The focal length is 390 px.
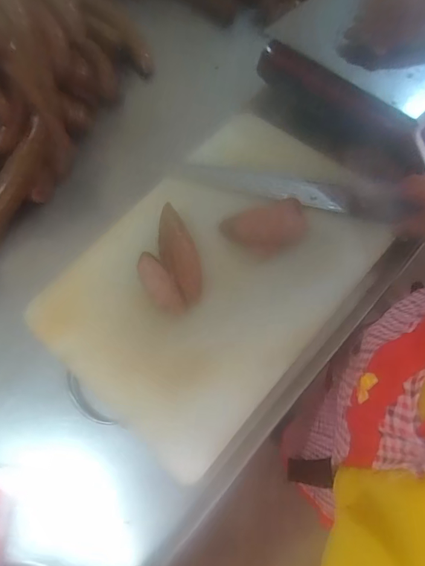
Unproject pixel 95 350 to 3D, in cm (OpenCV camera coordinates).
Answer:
(-13.8, 7.9, 45.5)

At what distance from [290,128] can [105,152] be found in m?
0.295

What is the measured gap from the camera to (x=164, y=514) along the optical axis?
15.79 inches

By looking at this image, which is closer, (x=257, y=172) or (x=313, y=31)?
(x=257, y=172)

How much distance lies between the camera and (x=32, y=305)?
48.8 cm

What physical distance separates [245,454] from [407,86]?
0.535 metres

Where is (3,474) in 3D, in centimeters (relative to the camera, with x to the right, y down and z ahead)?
(-24.1, 22.2, 44.7)

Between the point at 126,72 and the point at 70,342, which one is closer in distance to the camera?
the point at 70,342

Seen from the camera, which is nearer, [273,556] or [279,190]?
[279,190]

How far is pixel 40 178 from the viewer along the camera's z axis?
0.579 meters

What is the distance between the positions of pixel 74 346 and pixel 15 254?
0.200m

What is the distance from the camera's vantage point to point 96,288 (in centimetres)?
47.8

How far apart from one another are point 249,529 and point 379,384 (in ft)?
3.518

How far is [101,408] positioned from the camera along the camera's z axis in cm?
44.5

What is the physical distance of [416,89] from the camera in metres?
0.551

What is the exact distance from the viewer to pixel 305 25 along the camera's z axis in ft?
2.251

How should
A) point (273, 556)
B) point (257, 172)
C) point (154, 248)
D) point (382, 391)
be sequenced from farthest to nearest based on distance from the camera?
1. point (273, 556)
2. point (257, 172)
3. point (154, 248)
4. point (382, 391)

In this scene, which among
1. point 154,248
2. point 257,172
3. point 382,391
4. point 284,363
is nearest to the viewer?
point 382,391

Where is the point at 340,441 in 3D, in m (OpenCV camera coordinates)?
(0.115, 0.142, 0.347)

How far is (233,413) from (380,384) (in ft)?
0.696

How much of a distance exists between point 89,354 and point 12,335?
0.142 m

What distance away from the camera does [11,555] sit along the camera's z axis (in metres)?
0.408

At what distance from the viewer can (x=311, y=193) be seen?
0.533m
